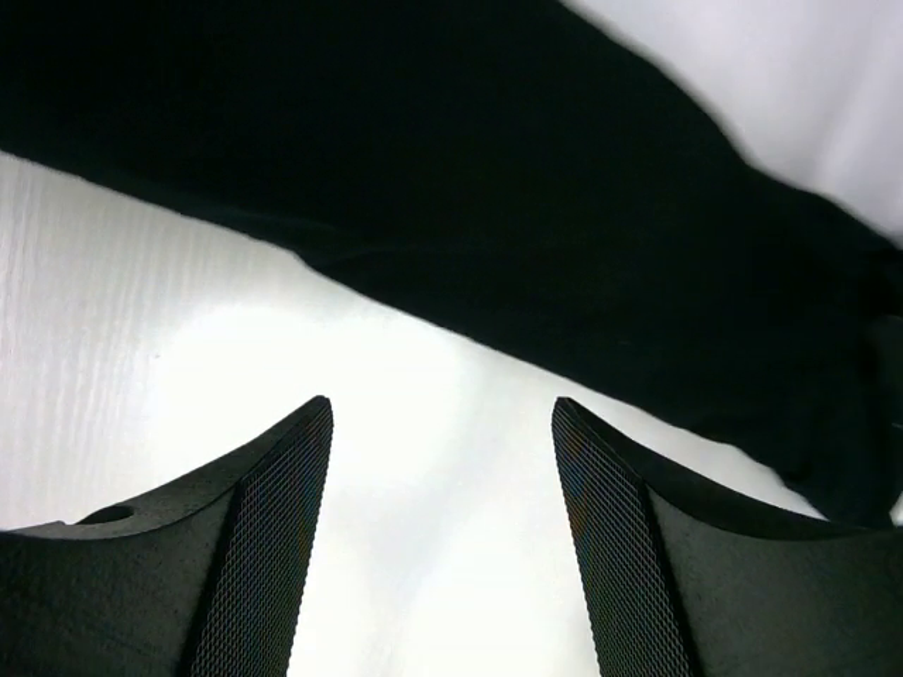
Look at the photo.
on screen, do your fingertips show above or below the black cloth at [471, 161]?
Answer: Below
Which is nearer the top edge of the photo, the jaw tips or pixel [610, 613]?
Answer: The jaw tips
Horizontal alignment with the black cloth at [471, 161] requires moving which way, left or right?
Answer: Right
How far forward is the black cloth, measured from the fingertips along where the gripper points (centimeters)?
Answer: 10.9 cm
